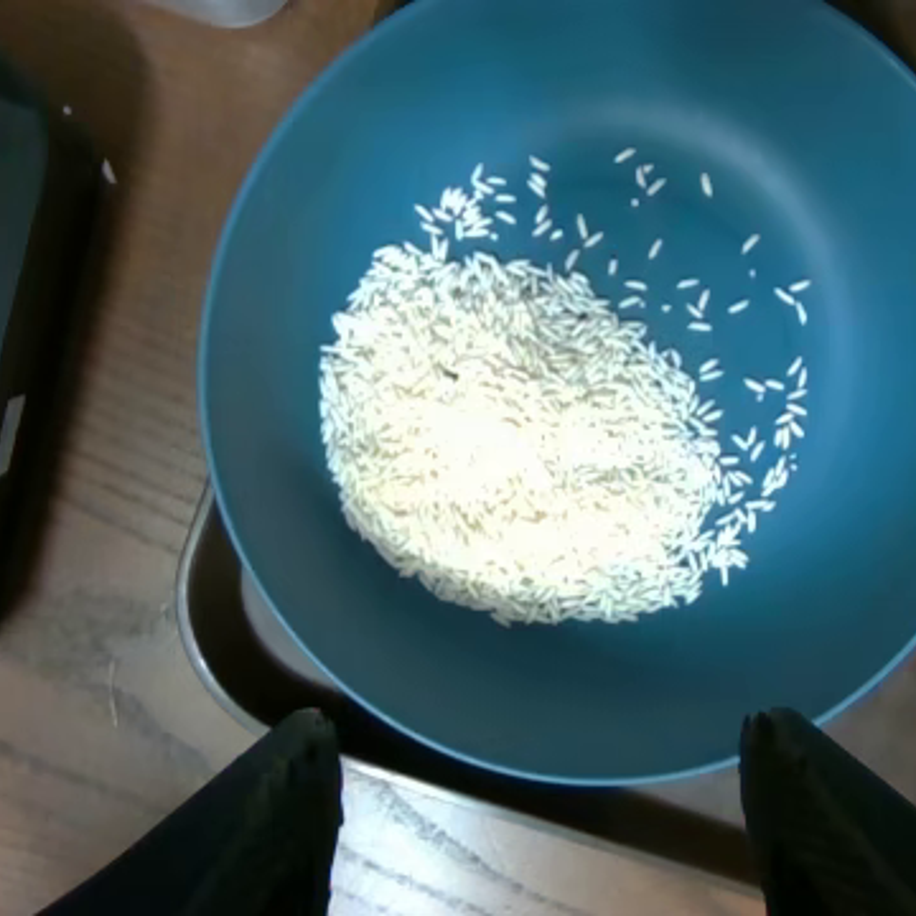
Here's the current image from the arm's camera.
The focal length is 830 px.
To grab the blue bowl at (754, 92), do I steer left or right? Right
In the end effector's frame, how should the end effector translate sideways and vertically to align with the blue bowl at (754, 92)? 0.056 m right / 0.064 m up
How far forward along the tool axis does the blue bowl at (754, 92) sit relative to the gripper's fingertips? 0.164 m
